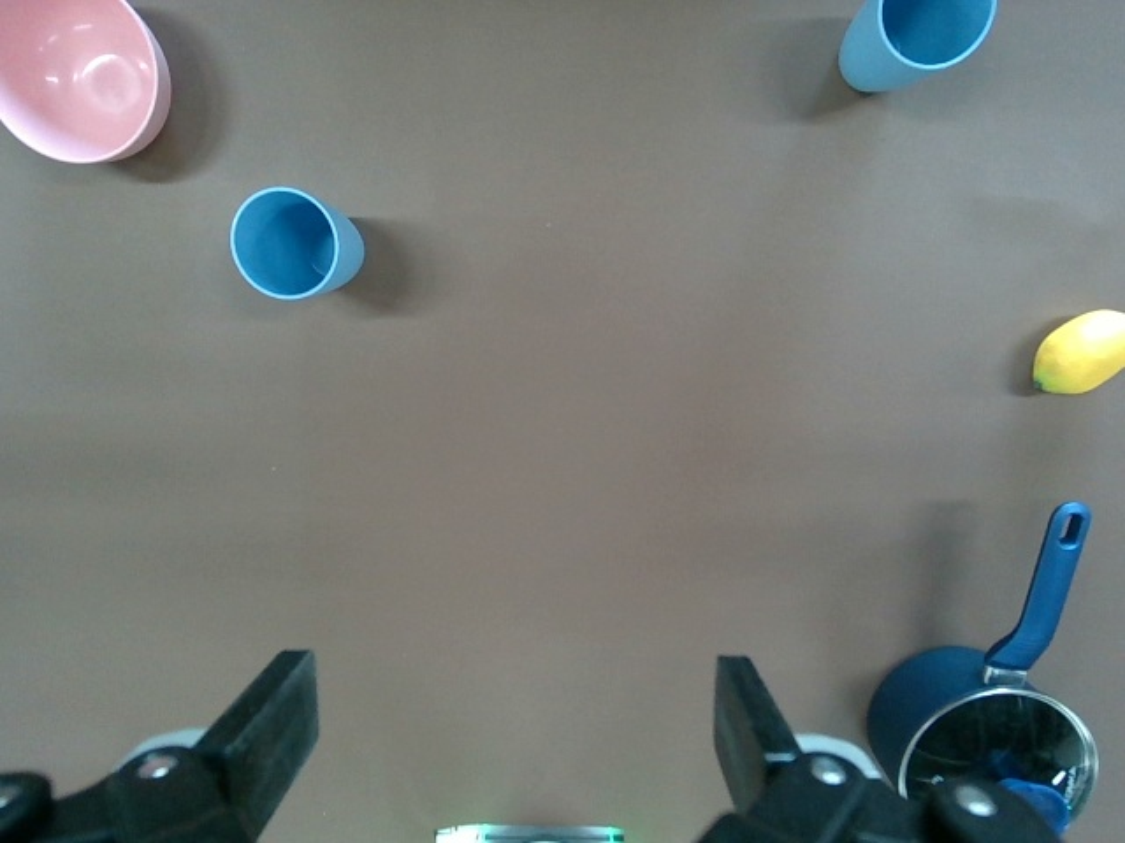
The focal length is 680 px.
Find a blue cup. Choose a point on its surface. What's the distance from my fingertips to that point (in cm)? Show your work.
Where the fingertips would meet: at (522, 671), depth ≈ 16.4 cm
Blue cup: at (888, 57), depth ≈ 47.3 cm
Forward = object depth - fingertip depth = 47.3 - 16.4 = 30.9 cm
Right of the fingertips ≈ 23.7 cm
Down from the fingertips ≈ -31.8 cm
Distance = sqrt(forward^2 + right^2 + down^2) = sqrt(30.9^2 + 23.7^2 + (-31.8)^2) = 50.3 cm
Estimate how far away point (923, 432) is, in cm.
61.7
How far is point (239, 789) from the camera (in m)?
0.115
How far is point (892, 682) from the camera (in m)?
0.658
